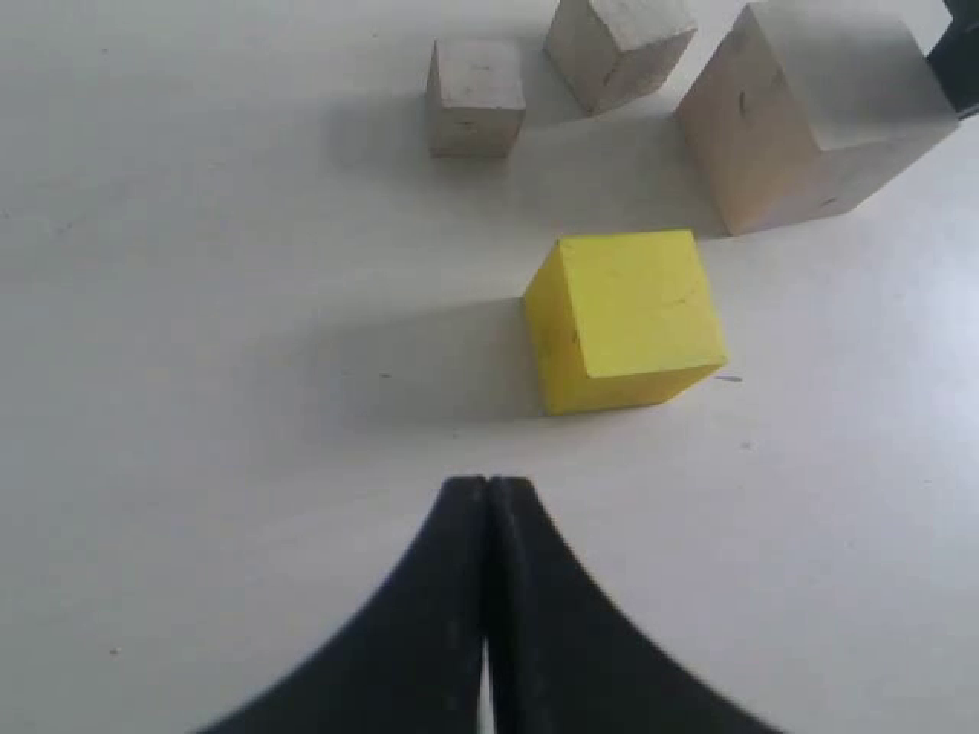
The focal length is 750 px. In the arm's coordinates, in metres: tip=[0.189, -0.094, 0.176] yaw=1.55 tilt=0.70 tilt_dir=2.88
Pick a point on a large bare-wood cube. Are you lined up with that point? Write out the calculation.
Large bare-wood cube: at (803, 115)
Where the gripper would land if lowered straight down: (395, 561)
Gap right in the image ≈ 0.161 m
Gap up in the image ≈ 0.182 m
Image right, in the arm's axes = (cos(yaw), sin(yaw)) = (cos(1.55), sin(1.55)) = (0.021, 1.000)
Image up, in the arm's axes = (-sin(yaw), cos(yaw)) = (-1.000, 0.021)
Move = gap right * image right + gap up * image up = 0.161 * (0.021, 1.000) + 0.182 * (-1.000, 0.021) = (-0.179, 0.165) m
New position = tip + move = (0.189, -0.094) + (-0.179, 0.165) = (0.010, 0.071) m
Length of the move = sqrt((-0.179)^2 + 0.165^2) = 0.243 m
Lined up (within 0.02 m)? 0.243 >= 0.02, so no
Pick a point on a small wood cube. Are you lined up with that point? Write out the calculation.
Small wood cube: at (615, 43)
Where the gripper would land if lowered straight down: (395, 561)
Gap right in the image ≈ 0.092 m
Gap up in the image ≈ 0.236 m
Image right, in the arm's axes = (cos(yaw), sin(yaw)) = (cos(1.55), sin(1.55)) = (0.021, 1.000)
Image up, in the arm's axes = (-sin(yaw), cos(yaw)) = (-1.000, 0.021)
Move = gap right * image right + gap up * image up = 0.092 * (0.021, 1.000) + 0.236 * (-1.000, 0.021) = (-0.234, 0.097) m
New position = tip + move = (0.189, -0.094) + (-0.234, 0.097) = (-0.045, 0.003) m
Length of the move = sqrt((-0.234)^2 + 0.097^2) = 0.253 m
Lined up (within 0.02 m)? 0.253 >= 0.02, so no
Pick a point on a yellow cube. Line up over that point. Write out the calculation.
Yellow cube: at (627, 320)
Where the gripper would land if lowered straight down: (395, 561)
Gap right in the image ≈ 0.082 m
Gap up in the image ≈ 0.089 m
Image right, in the arm's axes = (cos(yaw), sin(yaw)) = (cos(1.55), sin(1.55)) = (0.021, 1.000)
Image up, in the arm's axes = (-sin(yaw), cos(yaw)) = (-1.000, 0.021)
Move = gap right * image right + gap up * image up = 0.082 * (0.021, 1.000) + 0.089 * (-1.000, 0.021) = (-0.087, 0.084) m
New position = tip + move = (0.189, -0.094) + (-0.087, 0.084) = (0.102, -0.010) m
Length of the move = sqrt((-0.087)^2 + 0.084^2) = 0.121 m
Lined up before the move (within 0.02 m)? 0.121 >= 0.02, so no
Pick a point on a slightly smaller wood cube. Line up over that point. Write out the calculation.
Slightly smaller wood cube: at (476, 95)
Where the gripper would land if lowered straight down: (395, 561)
Gap right in the image ≈ 0.027 m
Gap up in the image ≈ 0.204 m
Image right, in the arm's axes = (cos(yaw), sin(yaw)) = (cos(1.55), sin(1.55)) = (0.021, 1.000)
Image up, in the arm's axes = (-sin(yaw), cos(yaw)) = (-1.000, 0.021)
Move = gap right * image right + gap up * image up = 0.027 * (0.021, 1.000) + 0.204 * (-1.000, 0.021) = (-0.203, 0.031) m
New position = tip + move = (0.189, -0.094) + (-0.203, 0.031) = (-0.014, -0.063) m
Length of the move = sqrt((-0.203)^2 + 0.031^2) = 0.205 m
Lined up before the move (within 0.02 m)? 0.205 >= 0.02, so no
